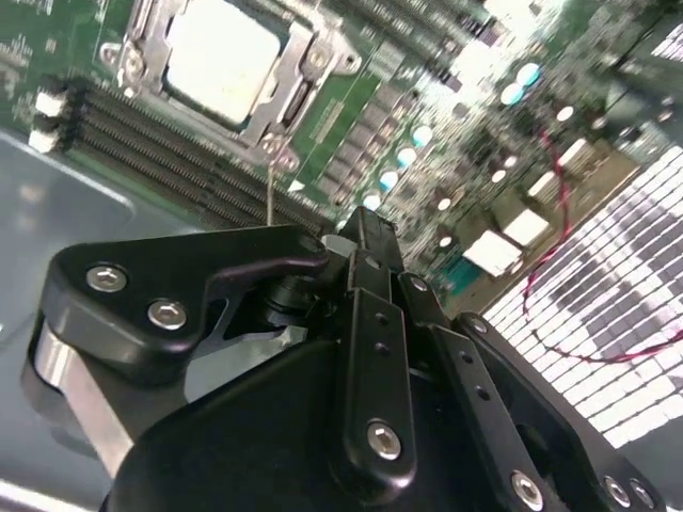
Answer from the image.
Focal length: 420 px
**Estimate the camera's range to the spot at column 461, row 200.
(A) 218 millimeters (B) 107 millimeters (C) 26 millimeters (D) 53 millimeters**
(A)

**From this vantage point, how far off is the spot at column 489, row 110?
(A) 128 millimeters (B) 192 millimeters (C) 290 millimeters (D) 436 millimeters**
(B)

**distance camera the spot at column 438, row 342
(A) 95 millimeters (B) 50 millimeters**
(A)

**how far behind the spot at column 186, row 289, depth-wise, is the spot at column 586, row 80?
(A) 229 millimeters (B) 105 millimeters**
(B)

